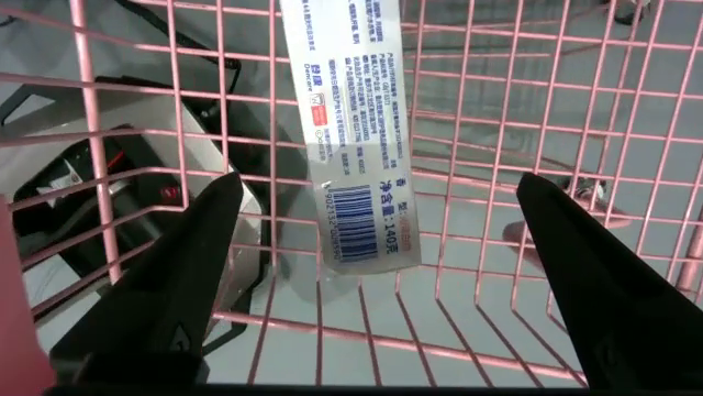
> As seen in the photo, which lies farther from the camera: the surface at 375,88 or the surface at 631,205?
The surface at 631,205.
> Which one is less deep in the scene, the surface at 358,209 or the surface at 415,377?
The surface at 358,209.
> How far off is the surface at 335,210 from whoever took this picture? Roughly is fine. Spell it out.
Fourteen centimetres.
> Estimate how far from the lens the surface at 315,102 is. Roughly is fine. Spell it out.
Thirteen centimetres.
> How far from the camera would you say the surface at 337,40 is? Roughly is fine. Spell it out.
Twelve centimetres.
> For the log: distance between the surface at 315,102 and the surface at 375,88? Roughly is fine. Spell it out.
Two centimetres.
